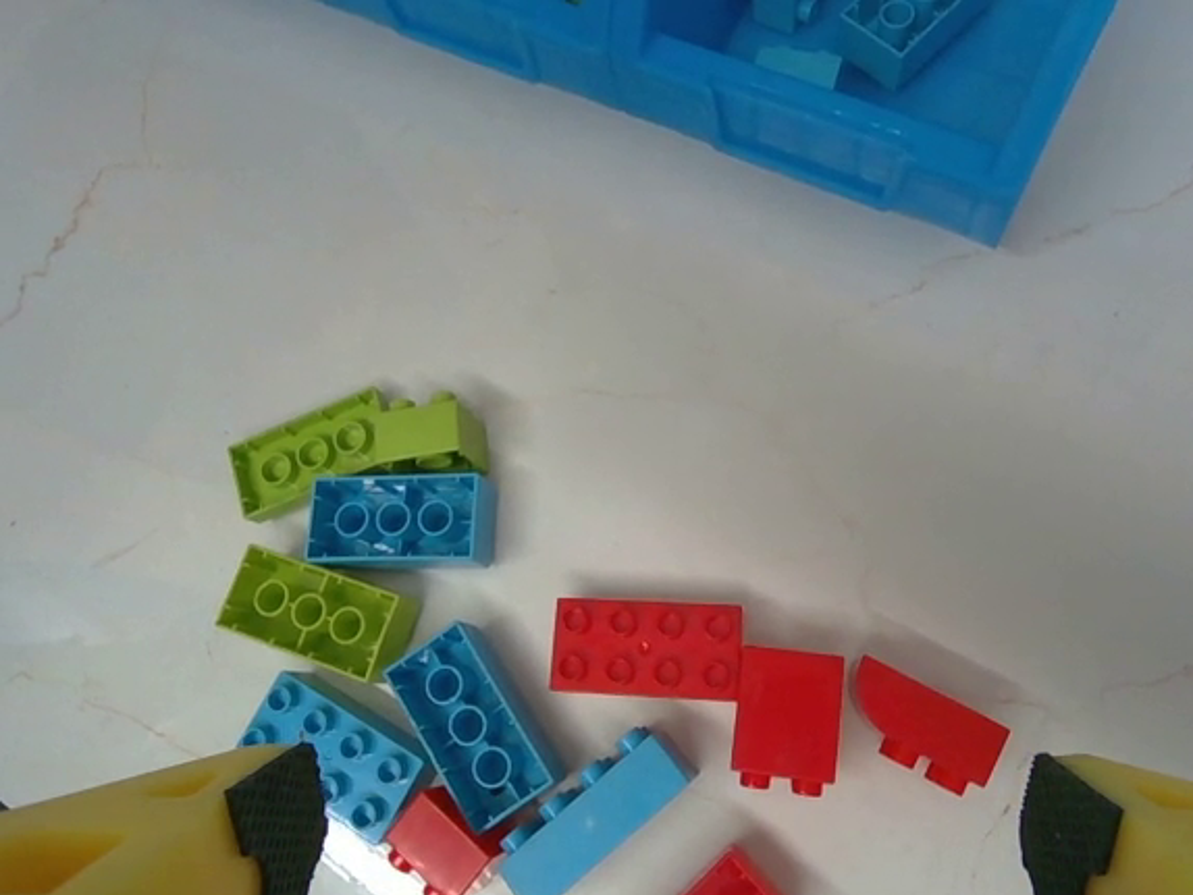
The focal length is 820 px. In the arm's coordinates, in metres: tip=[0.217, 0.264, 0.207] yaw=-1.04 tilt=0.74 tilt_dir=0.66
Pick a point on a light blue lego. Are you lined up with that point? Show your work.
Light blue lego: pixel (593, 819)
Going straight down, the gripper lands at: (730, 750)
Error right in the picture ≈ -0.042 m
Error up in the picture ≈ -0.020 m
Picture right, in the arm's axes = (cos(yaw), sin(yaw)) = (cos(-1.04), sin(-1.04)) = (0.506, -0.862)
Picture up, in the arm's axes = (-sin(yaw), cos(yaw)) = (0.862, 0.506)
Move = error right × picture right + error up × picture up = -0.042 × (0.506, -0.862) + (-0.020) × (0.862, 0.506) = (-0.038, 0.026) m
Target = tip + move = (0.217, 0.264) + (-0.038, 0.026) = (0.179, 0.290) m
Length of the move = √((-0.038)² + 0.026²) = 0.046 m
Lined up (within 0.02 m)? 0.046 ≥ 0.02, so no
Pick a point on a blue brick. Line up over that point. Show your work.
Blue brick: pixel (888, 40)
Going straight down, the gripper lands at: (730, 750)
Error right in the picture ≈ 0.067 m
Error up in the picture ≈ 0.264 m
Picture right, in the arm's axes = (cos(yaw), sin(yaw)) = (cos(-1.04), sin(-1.04)) = (0.506, -0.862)
Picture up, in the arm's axes = (-sin(yaw), cos(yaw)) = (0.862, 0.506)
Move = error right × picture right + error up × picture up = 0.067 × (0.506, -0.862) + 0.264 × (0.862, 0.506) = (0.261, 0.076) m
Target = tip + move = (0.217, 0.264) + (0.261, 0.076) = (0.478, 0.340) m
Length of the move = √(0.261² + 0.076²) = 0.272 m
Lined up already (within 0.02 m)? 0.272 ≥ 0.02, so no
